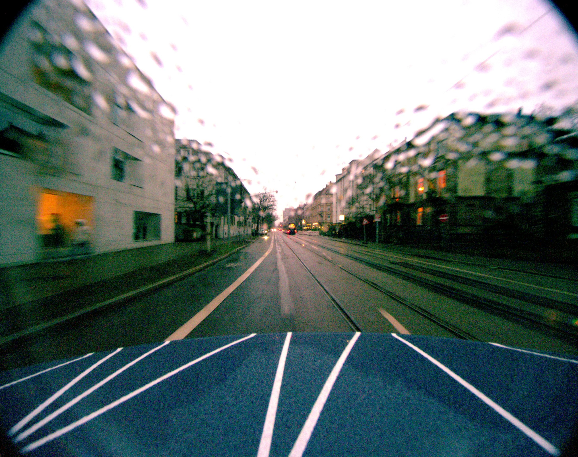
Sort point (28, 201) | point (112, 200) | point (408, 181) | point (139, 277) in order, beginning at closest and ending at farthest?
point (139, 277) < point (28, 201) < point (112, 200) < point (408, 181)

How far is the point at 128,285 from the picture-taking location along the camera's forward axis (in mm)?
5980

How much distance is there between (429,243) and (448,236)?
2.10 meters

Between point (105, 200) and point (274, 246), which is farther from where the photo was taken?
point (274, 246)

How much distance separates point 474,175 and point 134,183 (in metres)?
30.8

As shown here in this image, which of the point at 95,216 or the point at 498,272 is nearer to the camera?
the point at 498,272

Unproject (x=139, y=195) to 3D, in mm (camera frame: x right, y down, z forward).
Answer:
(-10508, -2455, 14128)

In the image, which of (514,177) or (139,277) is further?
(514,177)

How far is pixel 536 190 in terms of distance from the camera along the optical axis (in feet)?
48.2

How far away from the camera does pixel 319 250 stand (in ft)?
52.4

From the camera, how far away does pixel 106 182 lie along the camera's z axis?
11.4 m

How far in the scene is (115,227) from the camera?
12.1 meters

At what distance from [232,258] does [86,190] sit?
800cm

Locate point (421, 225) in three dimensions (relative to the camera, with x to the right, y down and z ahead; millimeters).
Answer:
(16417, -608, 25402)

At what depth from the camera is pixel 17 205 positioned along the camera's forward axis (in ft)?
24.7

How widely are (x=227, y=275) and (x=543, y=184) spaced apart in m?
21.9

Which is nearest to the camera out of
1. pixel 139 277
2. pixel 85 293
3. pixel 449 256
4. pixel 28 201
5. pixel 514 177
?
pixel 85 293

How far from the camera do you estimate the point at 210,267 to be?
30.1ft

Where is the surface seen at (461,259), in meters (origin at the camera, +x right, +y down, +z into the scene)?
(9.90, 1.67, 11.69)

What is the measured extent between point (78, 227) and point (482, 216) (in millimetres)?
31486

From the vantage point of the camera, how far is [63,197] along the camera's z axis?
10.0m

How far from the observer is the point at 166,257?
37.2ft

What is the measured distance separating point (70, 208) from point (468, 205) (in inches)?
1253
